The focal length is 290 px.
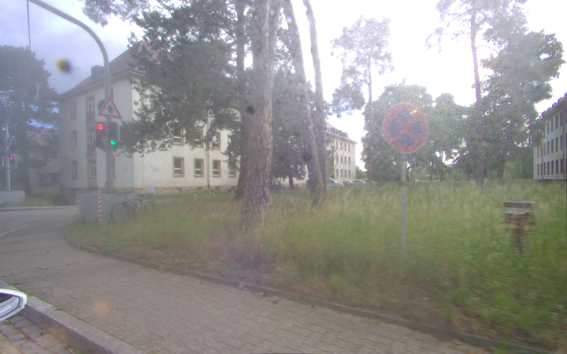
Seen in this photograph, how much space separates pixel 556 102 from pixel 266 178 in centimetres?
6754

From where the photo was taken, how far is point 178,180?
3296cm

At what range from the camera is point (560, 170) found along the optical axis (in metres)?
45.6

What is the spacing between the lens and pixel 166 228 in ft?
22.8

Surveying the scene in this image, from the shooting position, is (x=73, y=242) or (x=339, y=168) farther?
(x=339, y=168)

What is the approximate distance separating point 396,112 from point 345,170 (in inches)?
2981

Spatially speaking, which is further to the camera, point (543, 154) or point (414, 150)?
point (543, 154)

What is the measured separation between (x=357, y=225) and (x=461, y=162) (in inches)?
1558

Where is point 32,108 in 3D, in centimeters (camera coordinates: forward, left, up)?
(3223, 2790, 790)

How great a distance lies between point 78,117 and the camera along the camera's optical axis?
114ft

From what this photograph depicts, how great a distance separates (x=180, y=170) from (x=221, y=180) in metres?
5.88

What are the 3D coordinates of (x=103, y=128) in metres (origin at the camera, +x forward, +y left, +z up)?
(31.86, 19.78, 5.74)

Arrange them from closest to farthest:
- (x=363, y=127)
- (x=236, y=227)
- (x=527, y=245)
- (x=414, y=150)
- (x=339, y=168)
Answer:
1. (x=414, y=150)
2. (x=527, y=245)
3. (x=236, y=227)
4. (x=363, y=127)
5. (x=339, y=168)

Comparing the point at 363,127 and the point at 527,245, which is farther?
the point at 363,127

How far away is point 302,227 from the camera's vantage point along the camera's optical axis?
16.1 feet

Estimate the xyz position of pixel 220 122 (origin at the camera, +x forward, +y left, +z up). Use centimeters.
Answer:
(1674, 368, 332)

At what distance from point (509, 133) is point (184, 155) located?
44.0 meters

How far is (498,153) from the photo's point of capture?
4072cm

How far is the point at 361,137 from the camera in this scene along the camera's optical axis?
47.0m

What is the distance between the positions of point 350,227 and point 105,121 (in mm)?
34531

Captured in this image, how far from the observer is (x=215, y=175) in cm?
3772

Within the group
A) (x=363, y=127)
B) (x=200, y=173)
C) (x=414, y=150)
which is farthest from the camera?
(x=363, y=127)

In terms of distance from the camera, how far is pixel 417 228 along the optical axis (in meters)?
4.00
